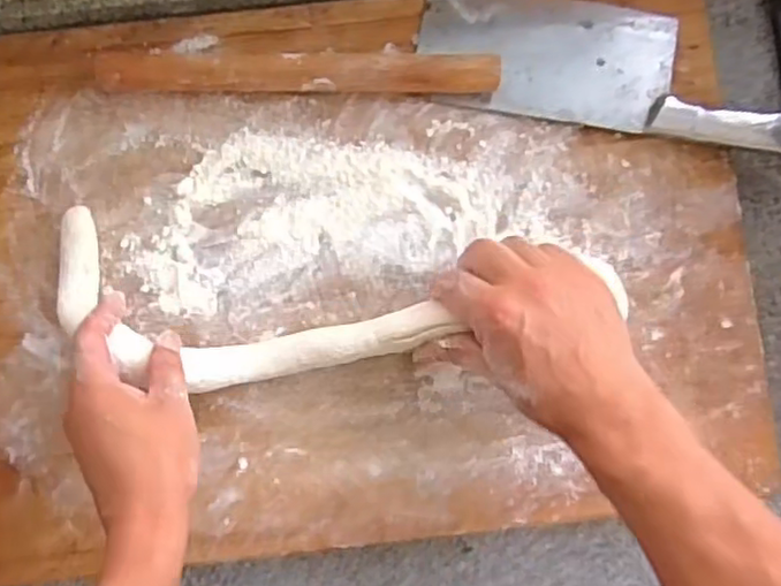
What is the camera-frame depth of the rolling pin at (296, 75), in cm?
52.7
